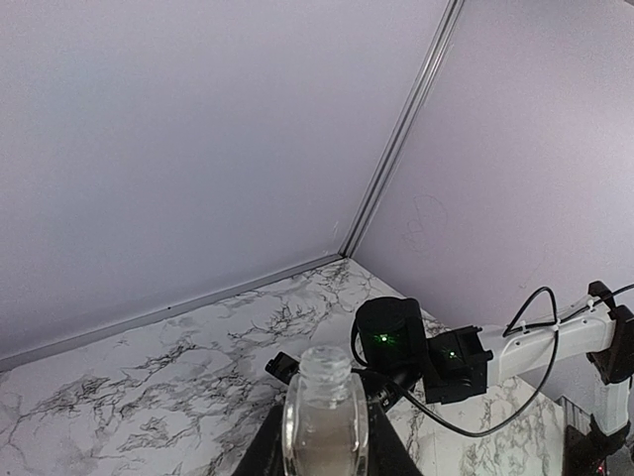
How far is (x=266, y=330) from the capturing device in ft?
1.78

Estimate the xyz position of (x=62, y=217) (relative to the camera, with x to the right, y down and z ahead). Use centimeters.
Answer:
(-30.1, -3.1, 30.5)

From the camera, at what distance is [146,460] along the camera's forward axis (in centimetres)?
27.7

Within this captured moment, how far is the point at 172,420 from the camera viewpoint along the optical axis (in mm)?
335

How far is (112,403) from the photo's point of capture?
1.036ft

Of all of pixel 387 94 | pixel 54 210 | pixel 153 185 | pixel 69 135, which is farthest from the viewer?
pixel 387 94

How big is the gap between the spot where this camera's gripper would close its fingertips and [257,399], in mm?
369

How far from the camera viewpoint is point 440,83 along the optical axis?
728 mm

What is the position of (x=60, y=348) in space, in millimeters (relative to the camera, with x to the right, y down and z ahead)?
(-352, 140, 339)

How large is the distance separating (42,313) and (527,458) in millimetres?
804

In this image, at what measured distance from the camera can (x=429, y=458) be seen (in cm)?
40.8

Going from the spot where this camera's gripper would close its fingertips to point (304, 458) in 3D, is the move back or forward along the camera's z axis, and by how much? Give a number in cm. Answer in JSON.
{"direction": "back", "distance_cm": 2.8}

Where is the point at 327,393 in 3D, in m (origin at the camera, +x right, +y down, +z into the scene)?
(0.001, 0.037, 0.078)

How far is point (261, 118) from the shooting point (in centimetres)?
47.0

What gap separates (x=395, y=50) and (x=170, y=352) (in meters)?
0.70

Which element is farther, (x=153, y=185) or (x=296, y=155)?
(x=296, y=155)

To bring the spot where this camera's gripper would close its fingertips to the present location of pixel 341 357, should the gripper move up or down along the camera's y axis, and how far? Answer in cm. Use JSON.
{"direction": "up", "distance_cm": 2.4}

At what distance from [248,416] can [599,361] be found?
18.60 inches

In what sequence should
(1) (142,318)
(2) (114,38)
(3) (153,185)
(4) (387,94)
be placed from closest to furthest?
(2) (114,38)
(3) (153,185)
(1) (142,318)
(4) (387,94)

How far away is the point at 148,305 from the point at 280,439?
0.50m

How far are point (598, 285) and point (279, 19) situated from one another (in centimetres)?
56.0

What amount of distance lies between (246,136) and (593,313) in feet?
1.73

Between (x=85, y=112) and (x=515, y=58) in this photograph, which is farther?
(x=515, y=58)

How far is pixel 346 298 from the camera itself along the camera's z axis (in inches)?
28.39

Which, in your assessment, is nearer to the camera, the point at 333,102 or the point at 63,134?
the point at 63,134

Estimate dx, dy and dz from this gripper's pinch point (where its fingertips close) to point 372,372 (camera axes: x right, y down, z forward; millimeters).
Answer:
(55, 90, 261)

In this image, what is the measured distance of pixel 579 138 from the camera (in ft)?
1.85
